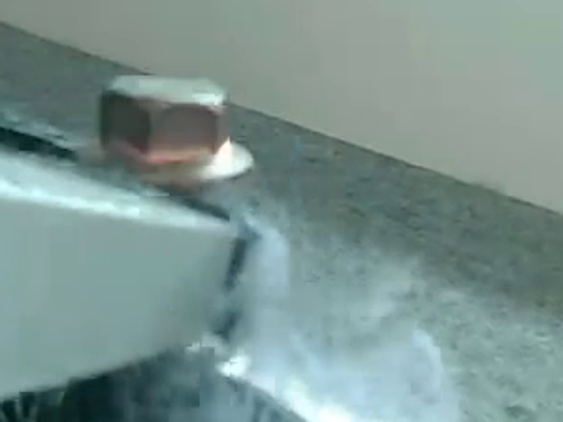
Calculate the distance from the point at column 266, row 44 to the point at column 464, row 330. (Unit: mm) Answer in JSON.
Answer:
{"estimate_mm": 245}
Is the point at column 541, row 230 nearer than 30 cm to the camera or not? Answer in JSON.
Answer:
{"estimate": false}
